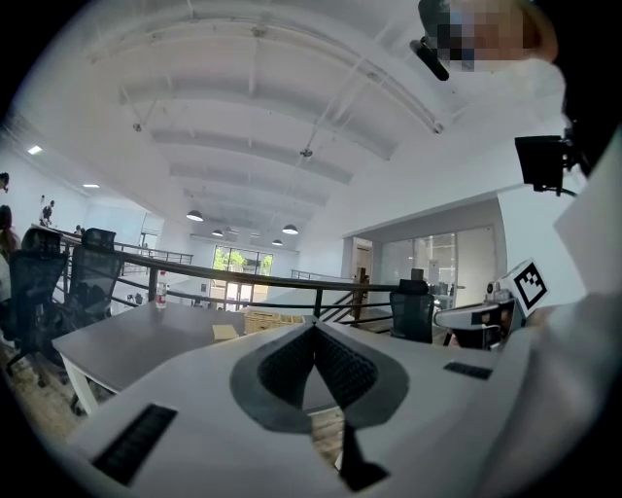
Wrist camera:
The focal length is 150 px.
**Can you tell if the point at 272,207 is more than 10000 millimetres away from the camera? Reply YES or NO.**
NO.

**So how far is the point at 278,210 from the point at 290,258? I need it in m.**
2.117 metres.

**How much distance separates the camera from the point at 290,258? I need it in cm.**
642.3 centimetres.

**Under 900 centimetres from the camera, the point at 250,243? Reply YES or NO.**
YES.

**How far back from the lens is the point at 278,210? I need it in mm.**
5696 millimetres.

